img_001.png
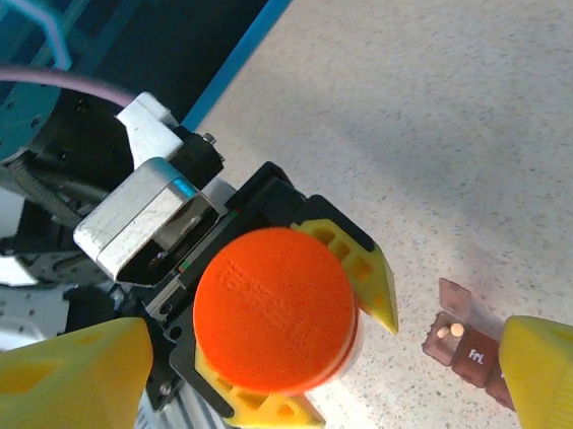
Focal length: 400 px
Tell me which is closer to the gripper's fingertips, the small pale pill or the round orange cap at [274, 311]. The round orange cap.
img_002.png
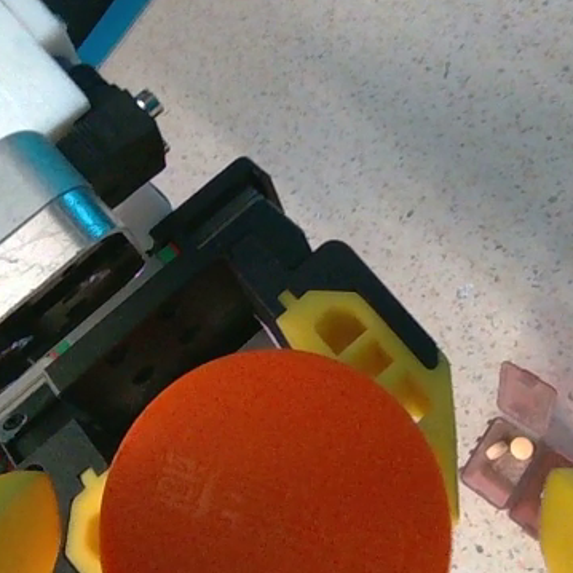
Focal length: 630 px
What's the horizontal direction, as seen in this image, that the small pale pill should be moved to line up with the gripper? Left.
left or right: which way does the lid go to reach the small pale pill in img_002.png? Right.
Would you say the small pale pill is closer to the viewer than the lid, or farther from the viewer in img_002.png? Farther.
